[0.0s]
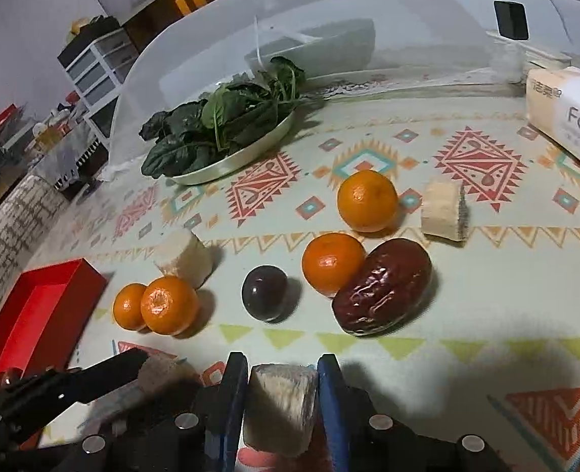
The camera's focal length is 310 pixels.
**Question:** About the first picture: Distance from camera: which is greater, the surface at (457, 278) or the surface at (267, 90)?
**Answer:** the surface at (267, 90)

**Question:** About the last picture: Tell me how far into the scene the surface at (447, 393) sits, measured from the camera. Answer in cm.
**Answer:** roughly 10.4cm

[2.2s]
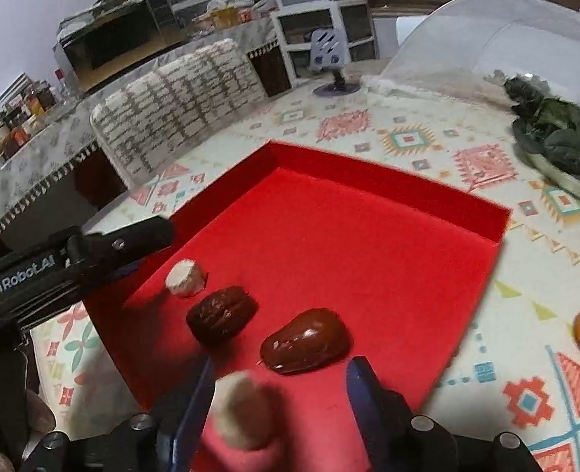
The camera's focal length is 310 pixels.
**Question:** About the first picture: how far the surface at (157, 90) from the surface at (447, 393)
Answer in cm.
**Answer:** roughly 58.7cm

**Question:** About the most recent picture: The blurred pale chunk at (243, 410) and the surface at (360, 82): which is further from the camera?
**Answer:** the surface at (360, 82)

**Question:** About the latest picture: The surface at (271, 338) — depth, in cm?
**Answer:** roughly 15.7cm

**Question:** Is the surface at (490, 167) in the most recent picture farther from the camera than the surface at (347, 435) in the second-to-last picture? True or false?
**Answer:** true

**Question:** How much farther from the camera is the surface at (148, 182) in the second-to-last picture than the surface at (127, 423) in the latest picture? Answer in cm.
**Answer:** 33.7cm

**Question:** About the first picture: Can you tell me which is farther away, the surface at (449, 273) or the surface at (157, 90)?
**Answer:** the surface at (157, 90)

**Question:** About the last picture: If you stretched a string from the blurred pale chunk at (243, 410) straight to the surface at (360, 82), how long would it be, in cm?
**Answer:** roughly 53.2cm

